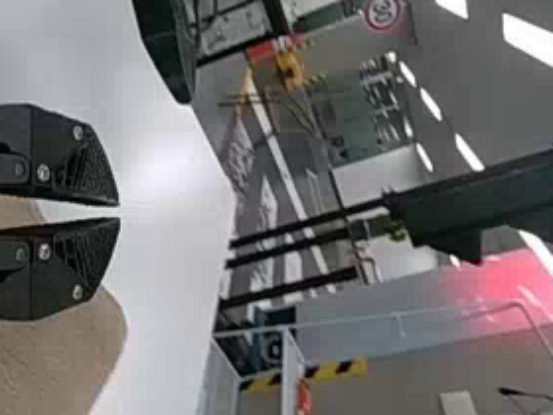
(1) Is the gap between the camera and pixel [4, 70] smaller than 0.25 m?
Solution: no
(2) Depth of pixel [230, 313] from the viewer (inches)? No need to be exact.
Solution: around 105 in
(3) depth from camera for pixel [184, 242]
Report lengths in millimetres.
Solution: around 571 mm
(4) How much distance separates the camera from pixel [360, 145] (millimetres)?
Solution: around 8779 mm
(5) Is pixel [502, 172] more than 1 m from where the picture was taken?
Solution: yes
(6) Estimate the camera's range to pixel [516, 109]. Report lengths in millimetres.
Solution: around 4706 mm
